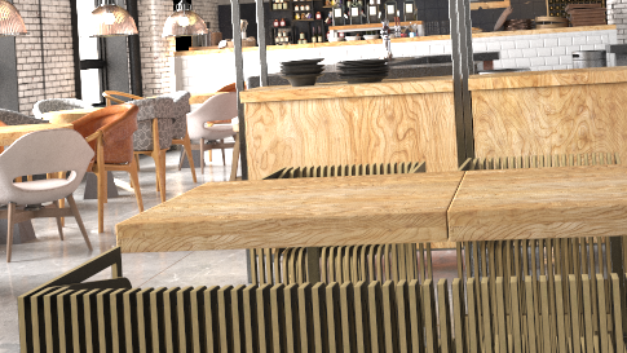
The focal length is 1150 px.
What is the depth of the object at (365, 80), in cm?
638.1
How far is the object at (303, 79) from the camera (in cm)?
645.2
